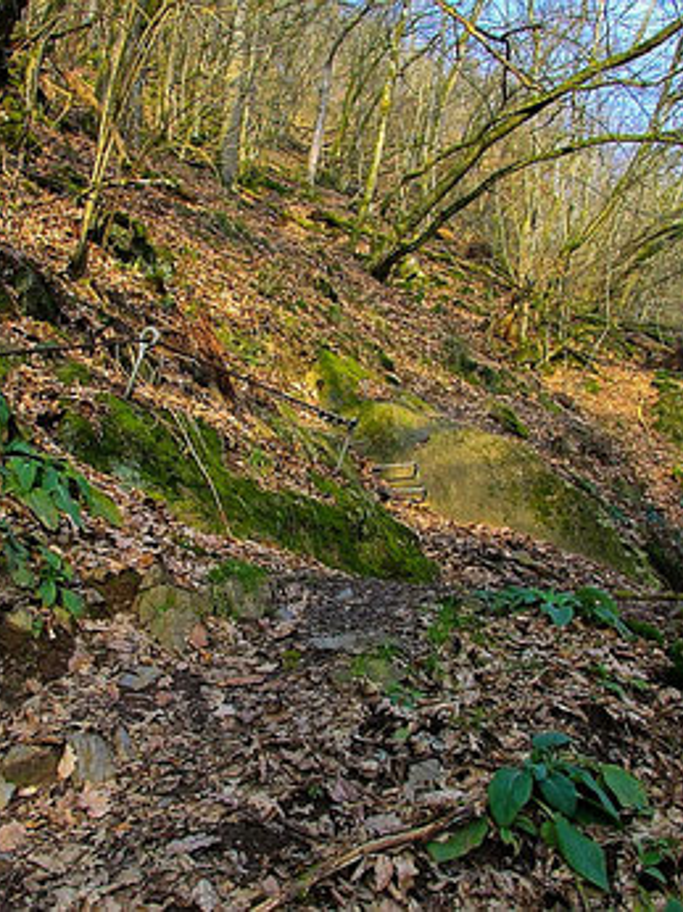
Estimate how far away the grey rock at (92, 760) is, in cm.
292.2
